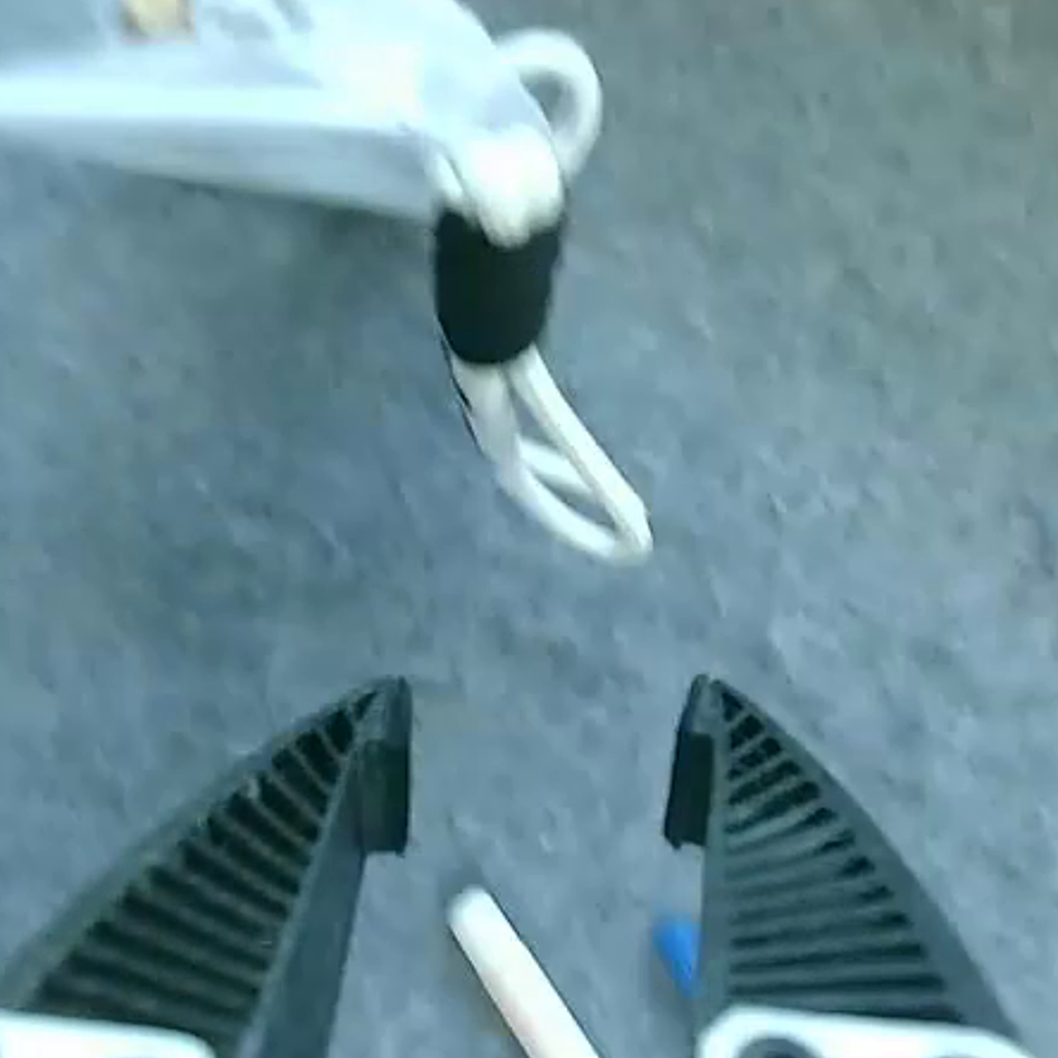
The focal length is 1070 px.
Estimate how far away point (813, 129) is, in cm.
31.9
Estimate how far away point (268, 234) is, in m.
0.314
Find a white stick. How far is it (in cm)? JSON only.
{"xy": [511, 980], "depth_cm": 23.3}
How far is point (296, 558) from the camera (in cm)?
27.5
